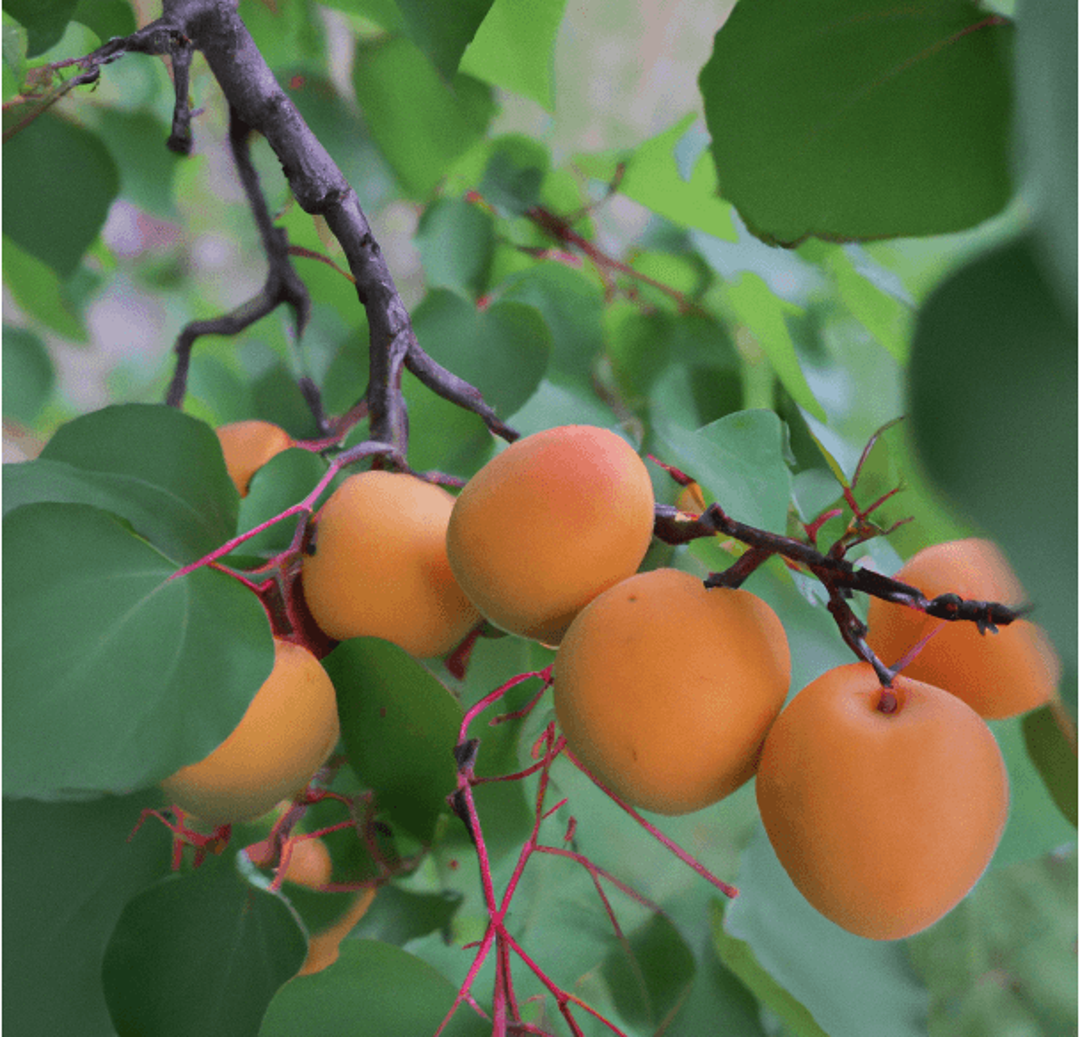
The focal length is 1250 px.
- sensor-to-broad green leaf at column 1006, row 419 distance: 15 centimetres
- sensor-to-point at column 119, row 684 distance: 25 centimetres
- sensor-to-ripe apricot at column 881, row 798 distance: 23 centimetres
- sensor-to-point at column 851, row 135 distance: 25 centimetres
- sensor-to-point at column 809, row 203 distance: 26 centimetres
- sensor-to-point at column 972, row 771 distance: 24 centimetres
